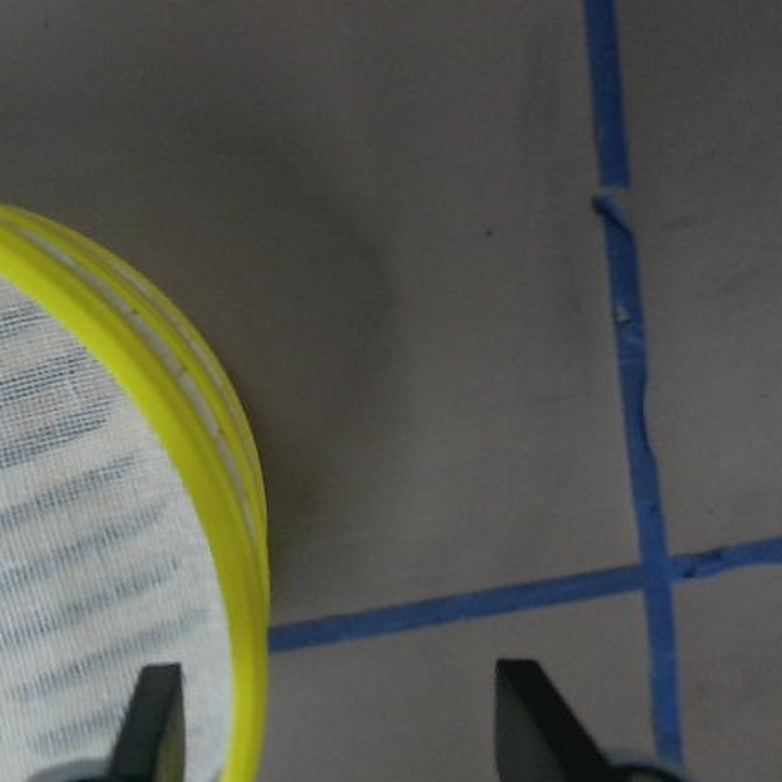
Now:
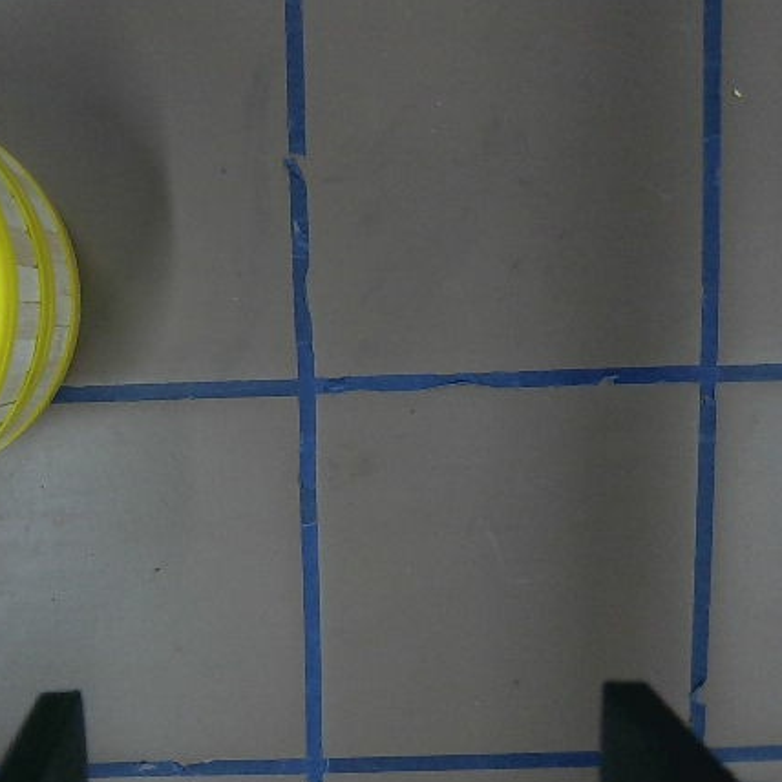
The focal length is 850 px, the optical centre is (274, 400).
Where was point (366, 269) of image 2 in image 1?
[743, 368]
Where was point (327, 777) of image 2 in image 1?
out of view
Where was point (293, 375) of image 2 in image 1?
[632, 558]
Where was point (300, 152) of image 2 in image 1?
[619, 182]
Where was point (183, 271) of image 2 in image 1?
[434, 413]
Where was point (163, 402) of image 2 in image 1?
[419, 632]
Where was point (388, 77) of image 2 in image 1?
[761, 35]
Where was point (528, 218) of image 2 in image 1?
out of view
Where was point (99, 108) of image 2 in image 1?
[260, 152]
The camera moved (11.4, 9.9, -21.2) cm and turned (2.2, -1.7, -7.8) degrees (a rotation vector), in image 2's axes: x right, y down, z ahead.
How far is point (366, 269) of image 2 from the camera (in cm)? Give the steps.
In image 1: (743, 368)
Lens distortion: small
With the camera's turn undone = (743, 368) rotated by (-2.2, 1.7, 7.8) degrees = (775, 467)
Parallax in x = 775 - 366 = 409 px
Pixels from centre = 775 - 274 = 501 px
Depth = (focal length * move right - pixels from centre * move ahead) / parallax = (850 * 11.4 - 501 * (-21.2)) / 409 = (9690 - (-10621.2)) / 409 = 20311.2 / 409 = 49.7 cm
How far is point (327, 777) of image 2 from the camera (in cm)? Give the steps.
In image 1: out of view, so can't triangulate
Depth by eye ≈ 53.4 cm
